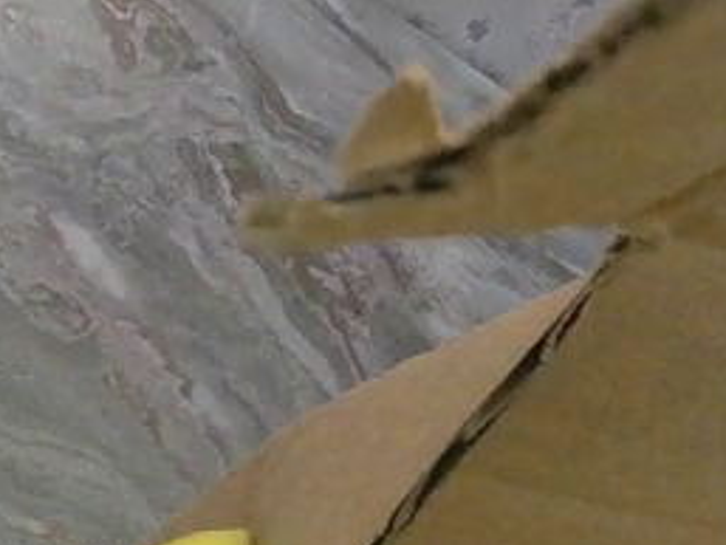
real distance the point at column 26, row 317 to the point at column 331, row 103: 20.3 cm
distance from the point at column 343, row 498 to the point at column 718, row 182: 3.5 cm
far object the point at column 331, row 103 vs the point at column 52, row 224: the point at column 331, row 103
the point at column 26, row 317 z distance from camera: 30.2 cm
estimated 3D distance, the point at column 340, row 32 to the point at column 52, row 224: 22.0 cm
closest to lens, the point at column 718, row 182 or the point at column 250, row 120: the point at column 718, row 182
